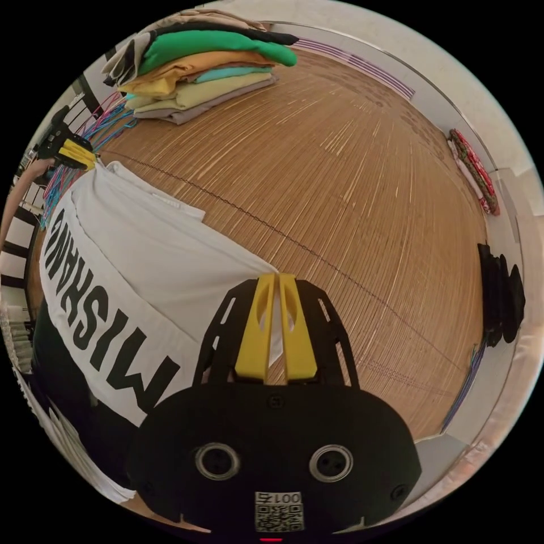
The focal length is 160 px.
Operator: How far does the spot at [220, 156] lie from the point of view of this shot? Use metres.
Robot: About 0.202 metres
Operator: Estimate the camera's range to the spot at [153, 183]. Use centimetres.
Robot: About 18.3 centimetres
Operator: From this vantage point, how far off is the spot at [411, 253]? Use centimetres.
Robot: About 22.7 centimetres
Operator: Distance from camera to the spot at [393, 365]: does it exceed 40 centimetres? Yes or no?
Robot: No
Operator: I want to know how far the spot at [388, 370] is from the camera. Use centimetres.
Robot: About 19.9 centimetres
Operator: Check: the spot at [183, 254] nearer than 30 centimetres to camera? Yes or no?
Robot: Yes
